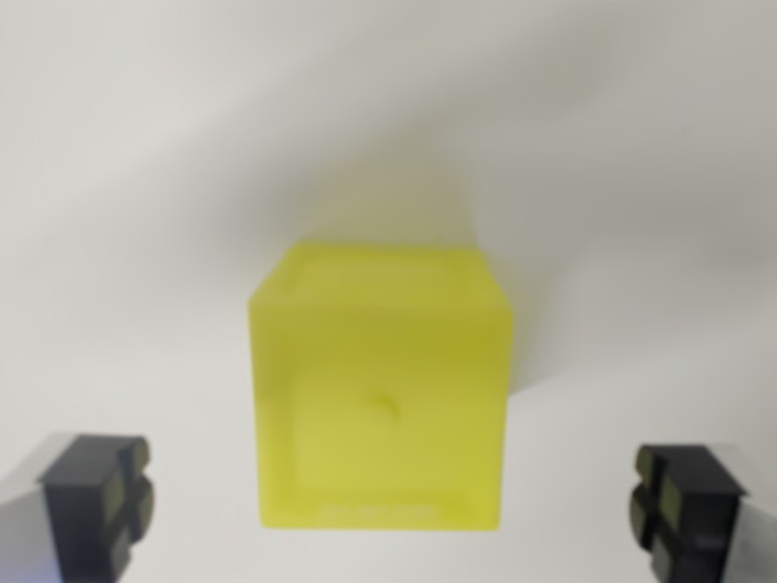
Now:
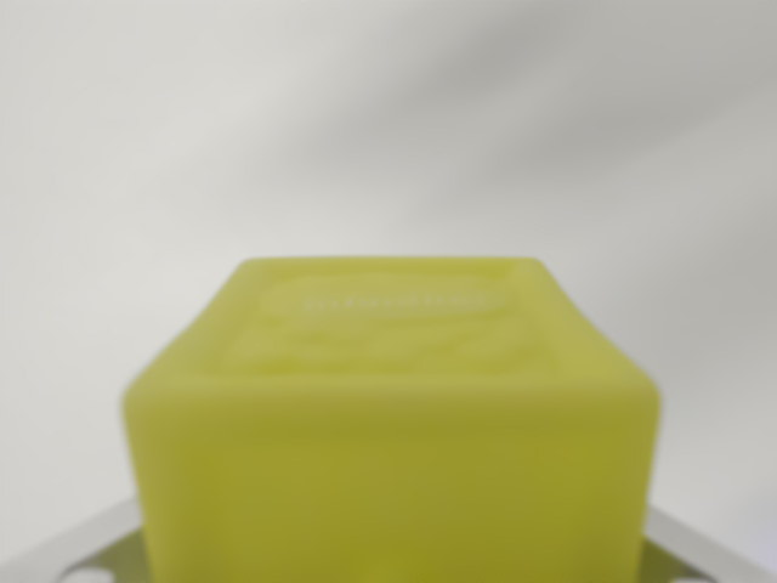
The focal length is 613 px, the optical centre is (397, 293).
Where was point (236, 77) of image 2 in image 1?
[97, 98]
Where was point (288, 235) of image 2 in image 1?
[192, 362]
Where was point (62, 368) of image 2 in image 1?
out of view
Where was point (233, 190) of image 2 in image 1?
[97, 288]
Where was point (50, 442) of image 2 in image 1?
out of view
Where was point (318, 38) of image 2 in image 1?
[242, 35]
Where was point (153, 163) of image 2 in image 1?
out of view
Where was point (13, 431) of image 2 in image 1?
out of view
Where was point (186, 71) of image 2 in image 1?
[9, 86]
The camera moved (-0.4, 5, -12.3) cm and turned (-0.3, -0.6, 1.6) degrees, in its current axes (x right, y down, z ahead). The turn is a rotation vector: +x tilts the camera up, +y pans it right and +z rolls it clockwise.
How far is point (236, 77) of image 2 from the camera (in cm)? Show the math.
In image 1: (97, 98)
Lens distortion: small
Corrected for the turn = (97, 98) rotated by (0.3, 0.6, -1.6) degrees = (99, 104)
Disparity in x = 99 − 236 = -137 px
Pixels from centre = 99 − 397 = -298 px
Depth = (focal length × move right − pixels from centre × move ahead) / disparity = (613 × (-0.4) − (-298) × (-12.3)) / (-137) = (-245.2 − 3665.4) / (-137) = -3910.6 / (-137) = 28.5 cm
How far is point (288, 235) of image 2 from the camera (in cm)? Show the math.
In image 1: (192, 362)
Lens distortion: small
Corrected for the turn = (192, 362) rotated by (0.3, 0.6, -1.6) degrees = (201, 364)
Disparity in y = 364 − 235 = 129 px
Pixels from centre = 364 − 293 = 71 px
Depth = (focal length × move down − pixels from centre × move ahead) / disparity = (613 × 5 − 71 × (-12.3)) / 129 = (3065 − (-873.3)) / 129 = 3938.3 / 129 = 30.5 cm
